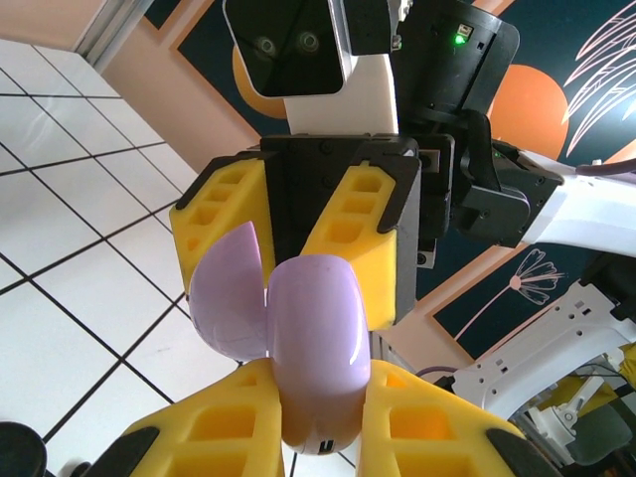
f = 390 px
From the camera's viewpoint, the closer of the point at (411, 26) and the point at (33, 126) is the point at (411, 26).
The scene depth at the point at (159, 79) is 0.714 m.
A string stretched from the point at (159, 79) to the point at (194, 378) would measure 0.570 m.
In this photo, of the point at (194, 378) and the point at (414, 31), the more distant one is the point at (194, 378).
The range from the camera to the point at (135, 239) is 0.447 m.
Going straight from the point at (70, 160) to the point at (411, 26) covers 0.418 m.
Going straight from the point at (135, 239) to the point at (414, 31) covers 0.370 m.
